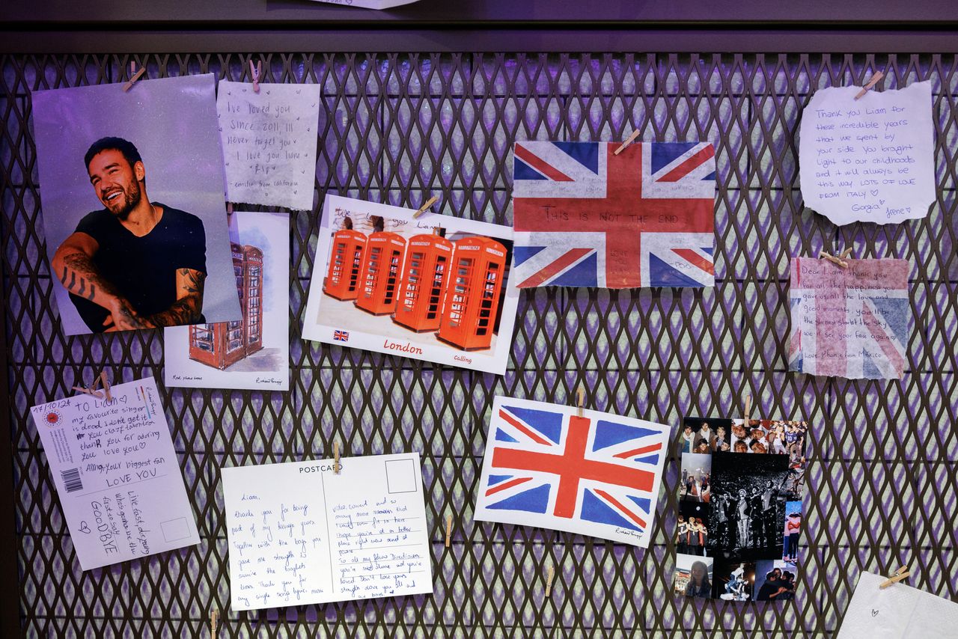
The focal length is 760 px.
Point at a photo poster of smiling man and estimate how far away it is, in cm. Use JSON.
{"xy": [135, 204], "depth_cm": 57.2}
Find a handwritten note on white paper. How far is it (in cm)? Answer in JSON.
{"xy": [327, 532], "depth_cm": 58.7}
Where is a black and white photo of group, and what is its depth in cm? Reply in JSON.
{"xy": [739, 508], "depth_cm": 58.0}
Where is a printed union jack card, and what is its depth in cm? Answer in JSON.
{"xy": [614, 215], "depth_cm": 56.6}
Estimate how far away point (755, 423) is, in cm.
57.6
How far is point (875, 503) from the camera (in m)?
0.582
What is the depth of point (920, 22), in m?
0.554
